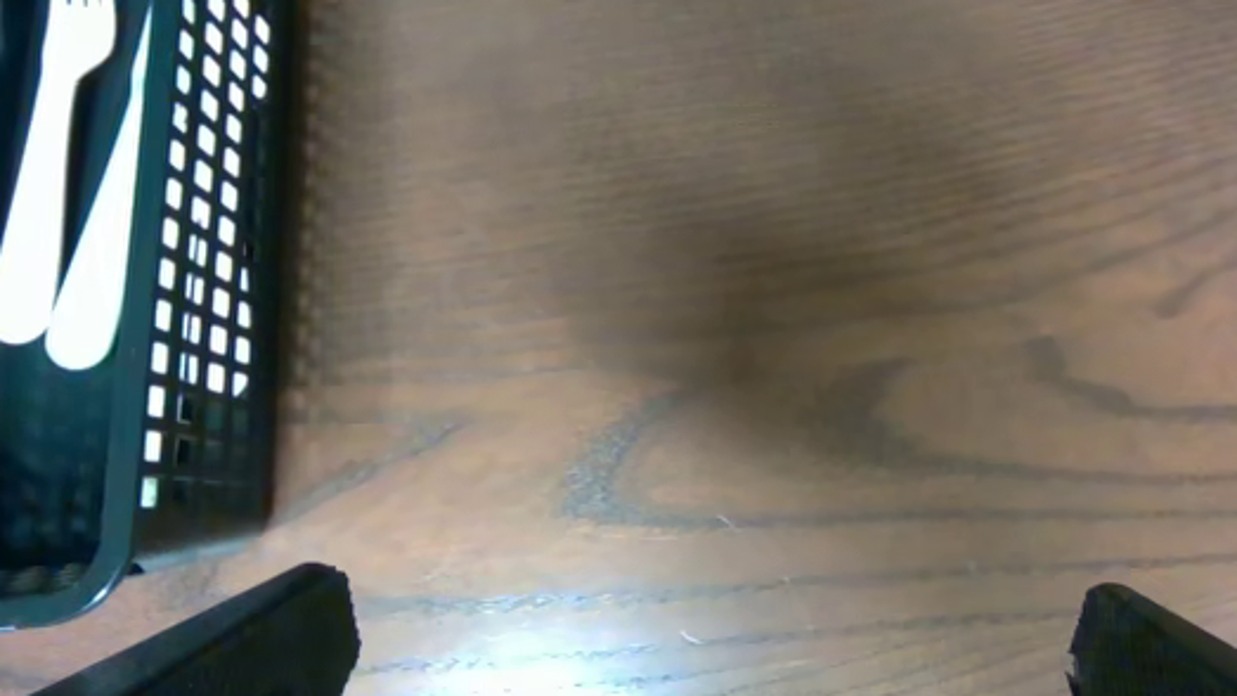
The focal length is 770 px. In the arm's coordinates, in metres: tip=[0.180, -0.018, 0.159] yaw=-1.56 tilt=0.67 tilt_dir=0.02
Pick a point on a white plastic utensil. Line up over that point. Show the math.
White plastic utensil: pixel (86, 313)
Going straight down, the gripper lands at: (713, 579)
Gap right in the image ≈ -0.230 m
Gap up in the image ≈ 0.091 m
Image right, in the arm's axes = (cos(yaw), sin(yaw)) = (cos(-1.56), sin(-1.56)) = (0.011, -1.000)
Image up, in the arm's axes = (-sin(yaw), cos(yaw)) = (1.000, 0.011)
Move = gap right × image right + gap up × image up = -0.230 × (0.011, -1.000) + 0.091 × (1.000, 0.011) = (0.088, 0.231) m
Target = tip + move = (0.180, -0.018) + (0.088, 0.231) = (0.268, 0.213) m
Distance to move = √(0.088² + 0.231²) = 0.247 m
Lined up before the move (within 0.02 m)? 0.247 ≥ 0.02, so no
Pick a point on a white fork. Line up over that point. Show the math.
White fork: pixel (81, 10)
Going straight down, the gripper lands at: (713, 579)
Gap right in the image ≈ -0.254 m
Gap up in the image ≈ 0.217 m
Image right, in the arm's axes = (cos(yaw), sin(yaw)) = (cos(-1.56), sin(-1.56)) = (0.011, -1.000)
Image up, in the arm's axes = (-sin(yaw), cos(yaw)) = (1.000, 0.011)
Move = gap right × image right + gap up × image up = -0.254 × (0.011, -1.000) + 0.217 × (1.000, 0.011) = (0.214, 0.256) m
Target = tip + move = (0.180, -0.018) + (0.214, 0.256) = (0.394, 0.238) m
Distance to move = √(0.214² + 0.256²) = 0.334 m
Lined up before the move (within 0.02 m)? 0.334 ≥ 0.02, so no
